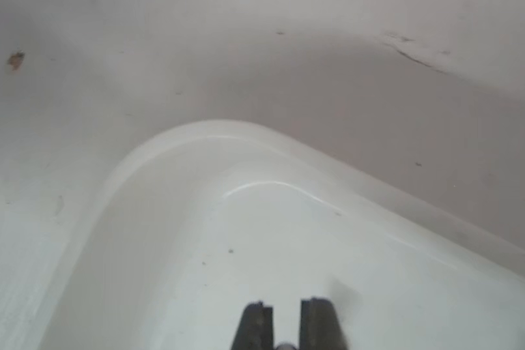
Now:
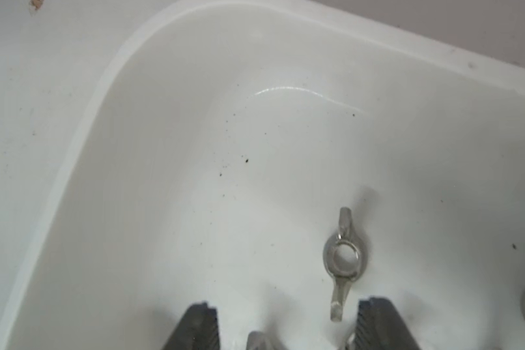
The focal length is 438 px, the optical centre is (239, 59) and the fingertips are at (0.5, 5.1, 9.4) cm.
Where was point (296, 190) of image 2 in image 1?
[276, 280]
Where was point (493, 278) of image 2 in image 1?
out of view
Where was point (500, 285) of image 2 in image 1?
out of view
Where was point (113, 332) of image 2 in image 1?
out of view
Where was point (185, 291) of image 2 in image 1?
out of view
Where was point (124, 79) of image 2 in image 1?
[114, 204]
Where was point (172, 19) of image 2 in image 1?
[163, 149]
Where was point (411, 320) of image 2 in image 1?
out of view
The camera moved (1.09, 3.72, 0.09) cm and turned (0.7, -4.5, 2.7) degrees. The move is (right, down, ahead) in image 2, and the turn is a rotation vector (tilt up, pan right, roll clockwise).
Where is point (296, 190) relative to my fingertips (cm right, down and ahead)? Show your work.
Same point in image 1: (276, 280)
Lens distortion: small
Corrected for the turn = (276, 280) rotated by (-0.7, 4.5, -2.7) degrees = (322, 286)
Parallax in y = 286 − 190 = 96 px
Pixels from centre = 286 − 59 = 227 px
Depth = (focal length × move down − pixels from centre × move ahead) / parallax = (438 × 3.72 − 227 × 0.09) / 96 = (1629.36 − 20.43) / 96 = 1608.93 / 96 = 16.8 cm
Right of the camera ≈ 2.2 cm
Down from the camera ≈ 4.7 cm
Offset = (right, down, depth) − fingertips = (2.2, 4.7, 16.8) − (0.5, 5.1, 9.4) = (1.7, -0.4, 7.4) cm
Between the fingers? no
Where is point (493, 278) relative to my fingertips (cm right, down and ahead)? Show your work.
Same point in image 1: out of view, so can't triangulate
Depth by eye ≈ 14.1 cm
Right of the camera ≈ 8.1 cm
Down from the camera ≈ 6.6 cm
Offset = (right, down, depth) − fingertips = (8.1, 6.6, 14.1) − (0.5, 5.1, 9.4) = (7.6, 1.5, 4.7) cm
Between the fingers? no
